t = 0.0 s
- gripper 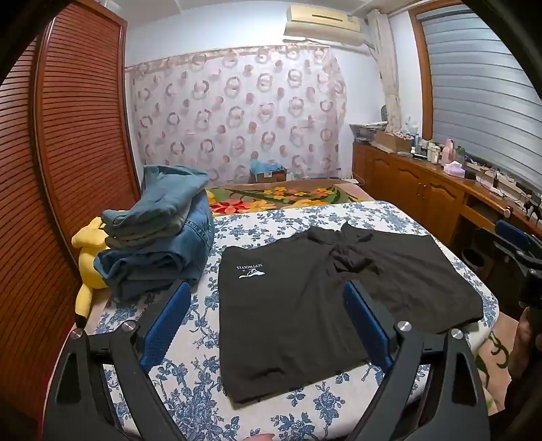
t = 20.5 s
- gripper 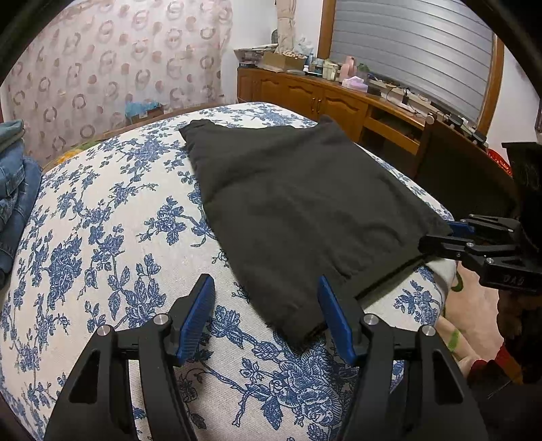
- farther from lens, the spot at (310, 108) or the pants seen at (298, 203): the spot at (310, 108)
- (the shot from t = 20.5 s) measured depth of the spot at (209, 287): 0.10 m
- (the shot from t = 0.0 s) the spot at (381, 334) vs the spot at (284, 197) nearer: the spot at (381, 334)
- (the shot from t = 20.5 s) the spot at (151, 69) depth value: 1.22 m
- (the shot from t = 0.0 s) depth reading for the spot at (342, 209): 0.52 m
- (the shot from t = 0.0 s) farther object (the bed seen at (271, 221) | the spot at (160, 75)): the spot at (160, 75)
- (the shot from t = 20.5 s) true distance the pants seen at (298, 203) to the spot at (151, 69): 2.02 m
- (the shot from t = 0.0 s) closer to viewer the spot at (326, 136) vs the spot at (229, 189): the spot at (229, 189)
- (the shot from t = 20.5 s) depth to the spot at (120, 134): 0.28 m
